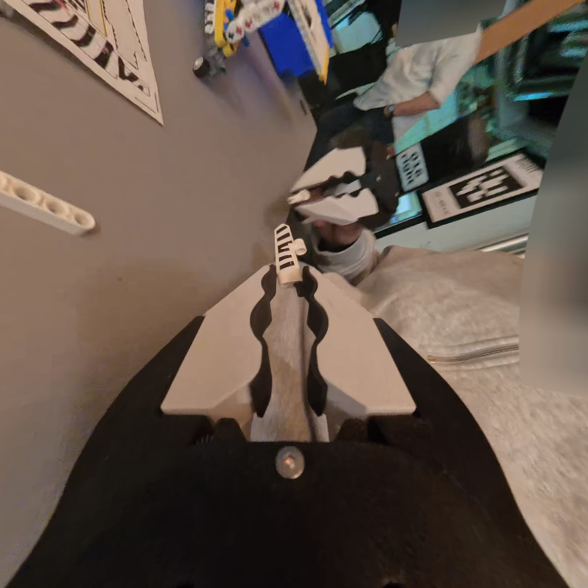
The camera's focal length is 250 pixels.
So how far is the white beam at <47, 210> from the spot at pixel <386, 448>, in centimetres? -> The distance from the white beam at <47, 210> to the spot at pixel <386, 448> is 12.8 centimetres.
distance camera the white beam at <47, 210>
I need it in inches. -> The camera sees the white beam at <47, 210> at a depth of 3.4 inches.
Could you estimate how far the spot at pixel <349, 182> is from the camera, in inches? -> In camera coordinates, the spot at pixel <349, 182> has a depth of 9.4 inches.
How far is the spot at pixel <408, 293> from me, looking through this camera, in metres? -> The estimated depth of the spot at pixel <408, 293> from the camera is 0.260 metres.
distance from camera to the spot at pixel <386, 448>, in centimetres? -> The camera sees the spot at pixel <386, 448> at a depth of 5.2 centimetres.
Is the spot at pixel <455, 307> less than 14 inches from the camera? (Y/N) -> Y
